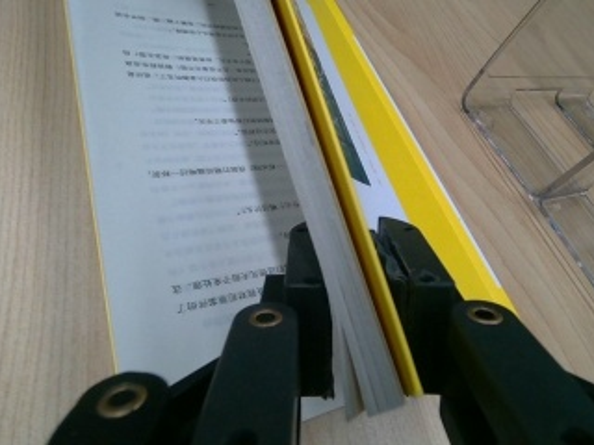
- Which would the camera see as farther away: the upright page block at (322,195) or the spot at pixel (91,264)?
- When the upright page block at (322,195) and the spot at pixel (91,264) are compared by camera distance, the farther is the spot at pixel (91,264).
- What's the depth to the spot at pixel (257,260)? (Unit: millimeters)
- The camera sees the spot at pixel (257,260) at a depth of 147 millimeters.
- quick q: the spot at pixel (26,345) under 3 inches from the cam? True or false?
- false
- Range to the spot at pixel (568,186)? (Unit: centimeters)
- Looking through the camera, the spot at pixel (568,186) is about 21.2 centimeters away.
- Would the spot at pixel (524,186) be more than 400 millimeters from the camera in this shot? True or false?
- false
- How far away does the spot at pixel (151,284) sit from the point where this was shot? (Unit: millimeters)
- The range from the camera to the spot at pixel (151,284) is 122 millimeters.
